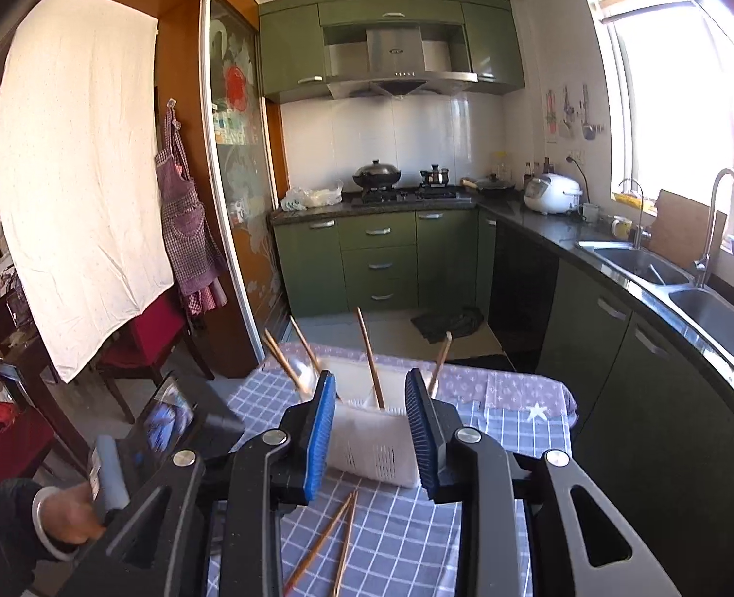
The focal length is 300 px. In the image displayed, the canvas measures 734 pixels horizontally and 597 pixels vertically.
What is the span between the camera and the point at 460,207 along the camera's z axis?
1.699 m

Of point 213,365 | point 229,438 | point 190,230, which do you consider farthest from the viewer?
point 213,365

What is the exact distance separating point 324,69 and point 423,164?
3.318ft

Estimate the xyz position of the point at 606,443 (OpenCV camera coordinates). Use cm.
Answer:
(73.0, 42.9, 60.7)

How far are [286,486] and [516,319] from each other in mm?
1490

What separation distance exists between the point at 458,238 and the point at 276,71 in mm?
1609

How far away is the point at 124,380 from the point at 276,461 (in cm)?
239.4

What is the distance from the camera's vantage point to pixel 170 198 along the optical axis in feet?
3.538

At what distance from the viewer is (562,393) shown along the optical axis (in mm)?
425

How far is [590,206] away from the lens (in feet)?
3.907

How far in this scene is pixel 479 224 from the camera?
173.2cm

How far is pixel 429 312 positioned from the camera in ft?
6.781

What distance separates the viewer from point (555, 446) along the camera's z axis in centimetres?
33.5

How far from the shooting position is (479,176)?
6.881 ft

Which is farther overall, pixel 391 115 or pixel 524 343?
pixel 391 115

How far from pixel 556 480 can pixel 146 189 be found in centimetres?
145.7

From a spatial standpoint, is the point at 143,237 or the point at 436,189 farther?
the point at 436,189

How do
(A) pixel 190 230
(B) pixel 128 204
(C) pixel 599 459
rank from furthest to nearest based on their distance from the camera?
(A) pixel 190 230 > (B) pixel 128 204 > (C) pixel 599 459

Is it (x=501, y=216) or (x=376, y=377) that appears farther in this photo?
(x=501, y=216)

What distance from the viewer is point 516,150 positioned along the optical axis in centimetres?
181.3

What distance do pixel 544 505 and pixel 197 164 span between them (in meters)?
1.448

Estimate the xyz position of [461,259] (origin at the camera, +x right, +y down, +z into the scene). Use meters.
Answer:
(0.607, -0.257, 1.862)

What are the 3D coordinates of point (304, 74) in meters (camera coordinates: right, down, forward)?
(-0.393, -1.413, 1.471)
